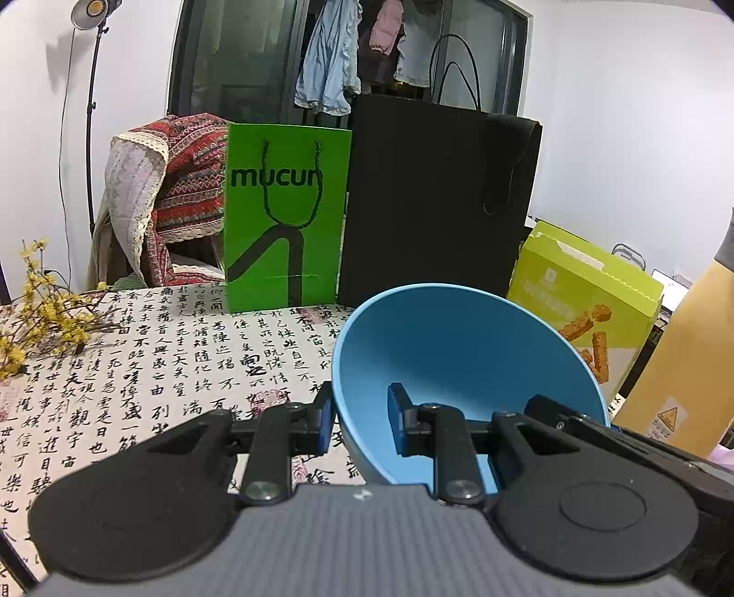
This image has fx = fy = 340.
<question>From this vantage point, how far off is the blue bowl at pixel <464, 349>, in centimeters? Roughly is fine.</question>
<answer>It's roughly 22 cm from the lens.</answer>
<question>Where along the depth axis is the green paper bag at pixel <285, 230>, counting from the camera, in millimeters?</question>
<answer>The depth is 475 mm.</answer>
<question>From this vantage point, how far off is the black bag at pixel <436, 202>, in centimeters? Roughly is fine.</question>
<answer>Approximately 46 cm.</answer>
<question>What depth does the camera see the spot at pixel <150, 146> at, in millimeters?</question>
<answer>About 743 mm.</answer>
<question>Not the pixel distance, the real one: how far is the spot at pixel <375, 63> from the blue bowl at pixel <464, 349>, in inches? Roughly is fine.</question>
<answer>Roughly 114 in.</answer>
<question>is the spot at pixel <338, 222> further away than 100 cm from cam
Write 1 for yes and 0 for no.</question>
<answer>0</answer>
